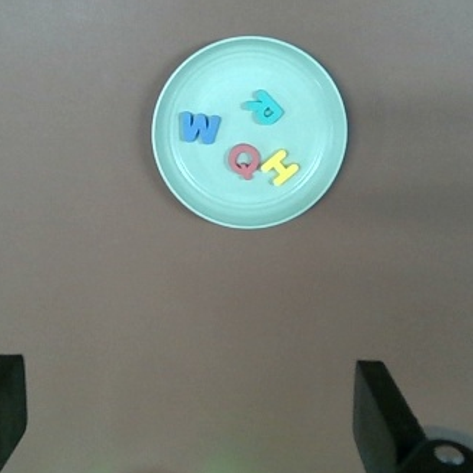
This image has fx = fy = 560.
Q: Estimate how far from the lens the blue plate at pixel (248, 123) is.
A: It's 23.1in away.
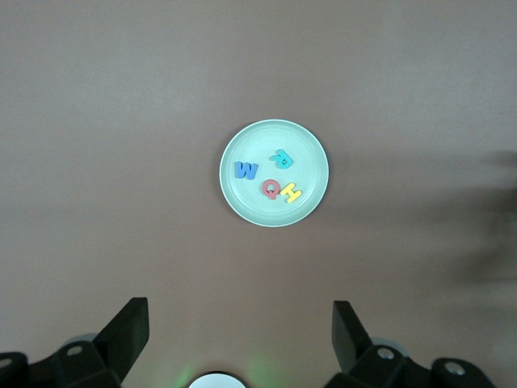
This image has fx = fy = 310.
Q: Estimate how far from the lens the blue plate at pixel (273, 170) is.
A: It's 23.2in away.
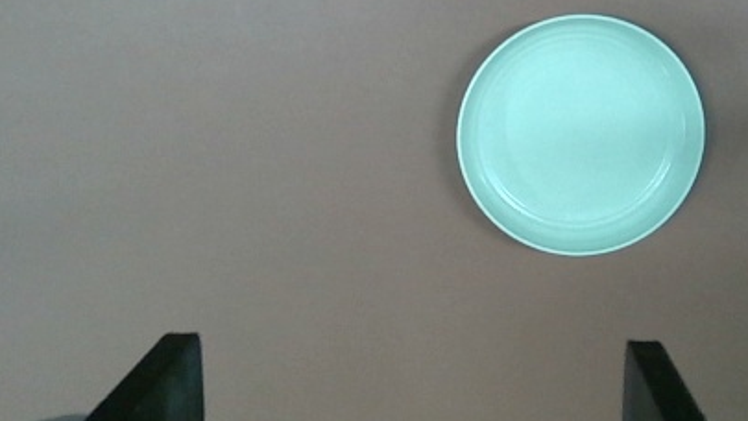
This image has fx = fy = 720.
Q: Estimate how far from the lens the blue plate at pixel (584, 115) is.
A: It's 23.4in away.
